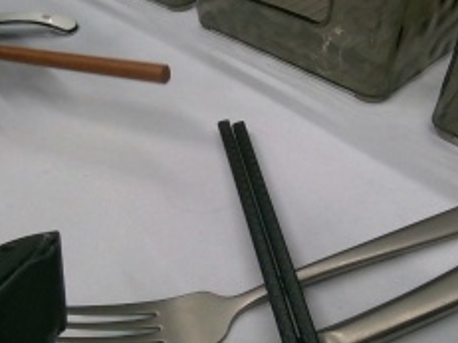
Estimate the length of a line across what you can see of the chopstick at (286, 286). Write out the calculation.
Physical size ≈ 1.1 cm
Endpoints: (268, 292), (299, 282)
Apparent size = √((299 - 268)² + (292 - 282)²) = 33 px
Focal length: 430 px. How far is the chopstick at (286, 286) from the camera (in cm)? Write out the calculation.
Distance from the camera = focal length · physical size / apparent size = 430 · 1.1 / 33 = 14.3 cm
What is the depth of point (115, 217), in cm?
18.8
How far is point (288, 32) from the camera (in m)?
0.236
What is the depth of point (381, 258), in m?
0.157
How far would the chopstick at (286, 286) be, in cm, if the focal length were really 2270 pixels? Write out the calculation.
Distance from the camera = focal length · physical size / apparent size = 2270 · 1.1 / 33 = 75.7 cm
